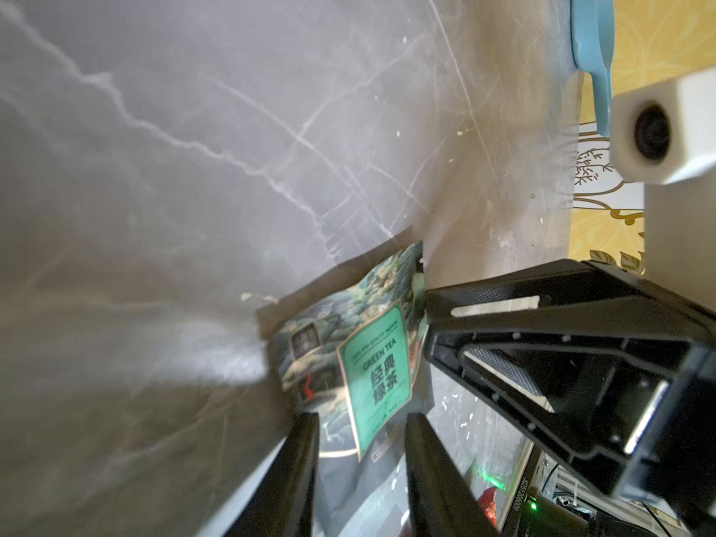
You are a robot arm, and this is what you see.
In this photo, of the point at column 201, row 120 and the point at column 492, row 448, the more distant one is the point at column 492, row 448.
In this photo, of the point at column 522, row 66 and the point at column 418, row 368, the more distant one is the point at column 522, row 66.
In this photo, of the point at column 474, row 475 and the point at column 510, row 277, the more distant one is the point at column 474, row 475.
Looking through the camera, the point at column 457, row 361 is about 12.0 cm away.
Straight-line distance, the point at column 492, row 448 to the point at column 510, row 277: 20.9 cm.
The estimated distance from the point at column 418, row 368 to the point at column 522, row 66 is 22.7 cm.
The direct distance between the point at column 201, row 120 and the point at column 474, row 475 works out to 29.3 cm.
